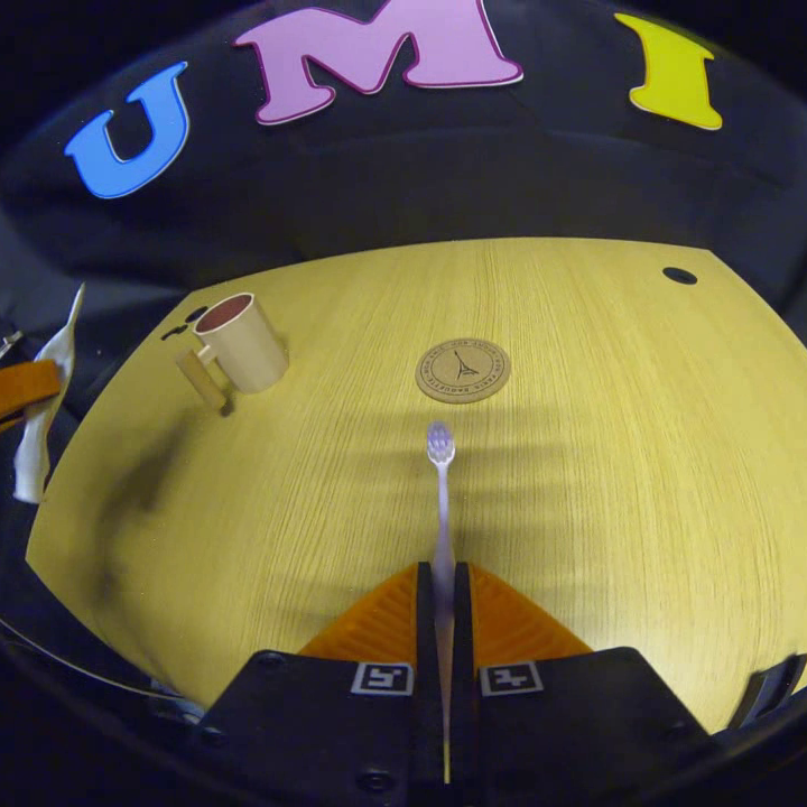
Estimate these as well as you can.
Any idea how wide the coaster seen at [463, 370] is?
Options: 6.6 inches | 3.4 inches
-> 3.4 inches
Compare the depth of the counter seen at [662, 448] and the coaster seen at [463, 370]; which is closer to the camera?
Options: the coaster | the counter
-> the counter
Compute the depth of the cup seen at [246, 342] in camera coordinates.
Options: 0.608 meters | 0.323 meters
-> 0.323 meters
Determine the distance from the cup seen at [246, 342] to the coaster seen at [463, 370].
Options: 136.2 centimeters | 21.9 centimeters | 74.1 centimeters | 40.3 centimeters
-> 21.9 centimeters
